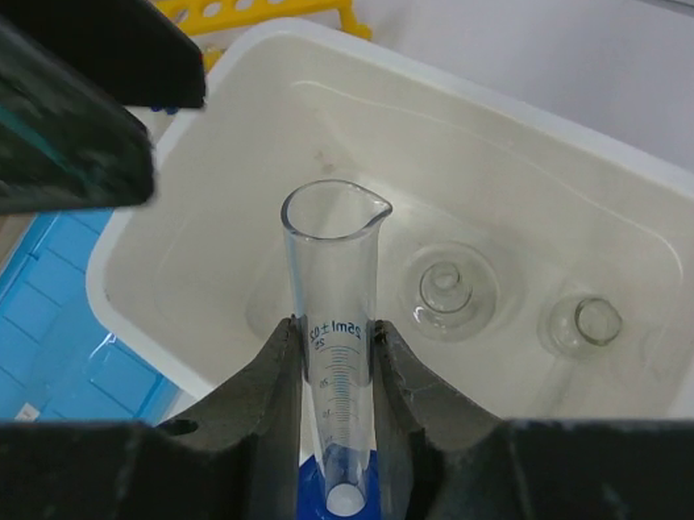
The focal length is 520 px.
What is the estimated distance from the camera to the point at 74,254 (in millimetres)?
530

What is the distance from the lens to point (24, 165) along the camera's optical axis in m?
0.073

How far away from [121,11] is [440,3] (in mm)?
482

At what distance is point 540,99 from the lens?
1.549 ft

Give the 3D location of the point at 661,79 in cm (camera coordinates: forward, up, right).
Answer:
(45.2, 15.9, 27.7)

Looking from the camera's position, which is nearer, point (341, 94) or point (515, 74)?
point (341, 94)

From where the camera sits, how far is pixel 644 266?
1.043ft

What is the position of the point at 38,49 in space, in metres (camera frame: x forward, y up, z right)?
(0.067, 0.028, -0.040)

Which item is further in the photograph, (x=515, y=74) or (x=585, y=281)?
(x=515, y=74)

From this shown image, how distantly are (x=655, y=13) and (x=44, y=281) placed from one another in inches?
25.51

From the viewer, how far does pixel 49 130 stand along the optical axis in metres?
0.071

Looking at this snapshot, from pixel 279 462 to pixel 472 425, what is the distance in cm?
3.5

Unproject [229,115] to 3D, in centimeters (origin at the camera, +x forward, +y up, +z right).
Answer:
(35.3, 9.9, -8.0)

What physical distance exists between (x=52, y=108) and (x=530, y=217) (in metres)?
0.352

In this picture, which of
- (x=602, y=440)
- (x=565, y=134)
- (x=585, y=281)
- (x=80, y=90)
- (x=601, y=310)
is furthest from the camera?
(x=585, y=281)

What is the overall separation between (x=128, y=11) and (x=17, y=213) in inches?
2.32

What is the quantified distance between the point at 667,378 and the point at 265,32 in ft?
1.009

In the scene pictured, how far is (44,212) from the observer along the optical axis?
0.078 metres

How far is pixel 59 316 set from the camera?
51.5cm

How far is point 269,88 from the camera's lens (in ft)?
1.210

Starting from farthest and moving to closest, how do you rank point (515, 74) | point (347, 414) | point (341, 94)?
point (515, 74)
point (341, 94)
point (347, 414)

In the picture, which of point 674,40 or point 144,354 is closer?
point 144,354

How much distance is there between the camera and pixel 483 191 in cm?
38.5
